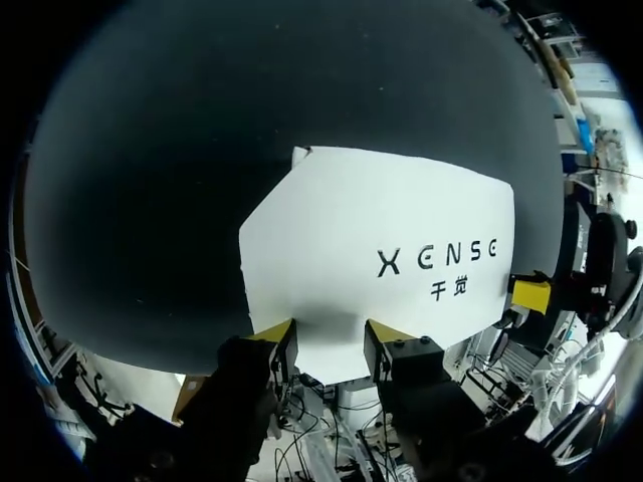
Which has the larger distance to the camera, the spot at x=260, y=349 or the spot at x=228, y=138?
The spot at x=228, y=138.

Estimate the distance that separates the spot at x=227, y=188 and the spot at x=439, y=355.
Roughly 15.0 centimeters.

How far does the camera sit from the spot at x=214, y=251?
Roughly 13.2 centimeters.

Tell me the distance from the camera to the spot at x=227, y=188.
Roughly 12.6 centimeters.

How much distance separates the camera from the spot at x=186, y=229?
Roughly 12.4 centimeters.

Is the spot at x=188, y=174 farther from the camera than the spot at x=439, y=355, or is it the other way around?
The spot at x=188, y=174.

